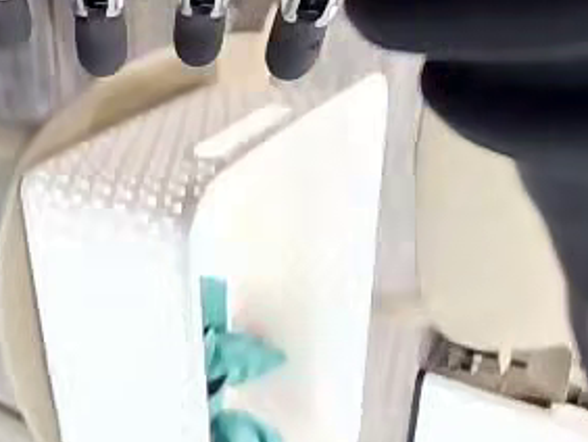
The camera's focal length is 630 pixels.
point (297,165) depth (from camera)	0.535 m
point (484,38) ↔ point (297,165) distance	0.467 m
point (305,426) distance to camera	0.642 m
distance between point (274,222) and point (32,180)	0.266 m
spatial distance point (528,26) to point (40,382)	0.428 m
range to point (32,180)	0.337 m
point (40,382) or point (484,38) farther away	point (40,382)
